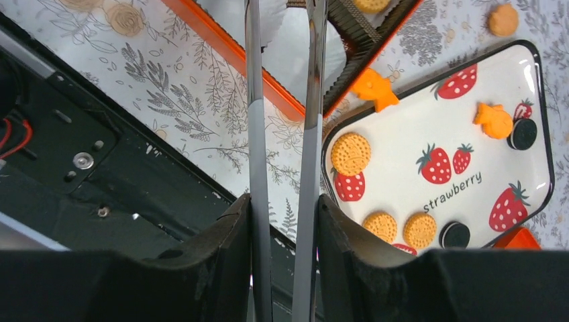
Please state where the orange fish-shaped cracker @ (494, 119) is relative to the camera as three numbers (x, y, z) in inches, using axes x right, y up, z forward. (10.9, 2.4, 15.1)
